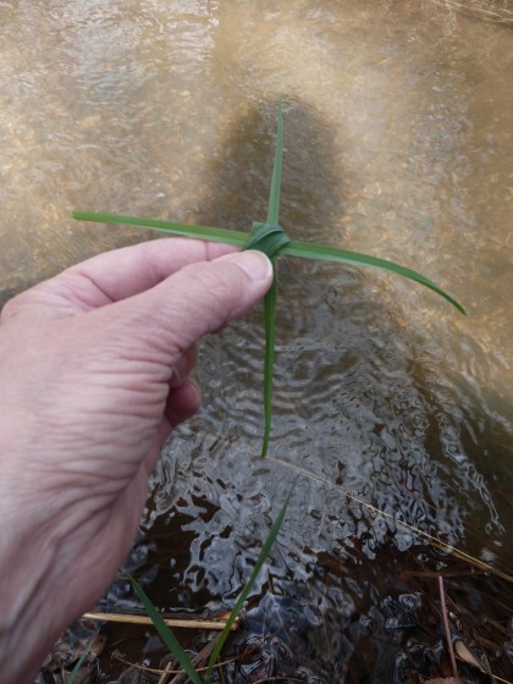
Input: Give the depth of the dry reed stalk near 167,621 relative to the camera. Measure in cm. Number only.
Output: 78.9
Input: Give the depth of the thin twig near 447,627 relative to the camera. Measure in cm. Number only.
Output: 79.1
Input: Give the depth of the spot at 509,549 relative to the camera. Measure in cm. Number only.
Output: 89.1
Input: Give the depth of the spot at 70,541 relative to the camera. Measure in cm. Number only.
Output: 62.2
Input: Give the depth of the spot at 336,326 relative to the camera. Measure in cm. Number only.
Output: 108.9
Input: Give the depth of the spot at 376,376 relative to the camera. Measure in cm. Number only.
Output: 103.9
